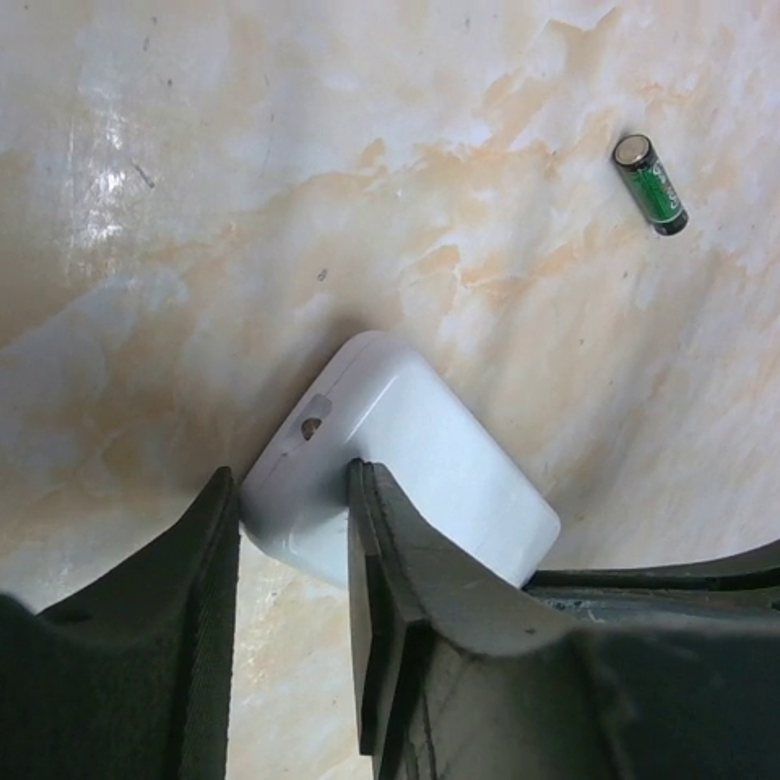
Right now, the white remote at 424,463 is 3.3 centimetres from the gripper tips.
Right now, the battery at 649,182 is 13.3 centimetres from the gripper tips.
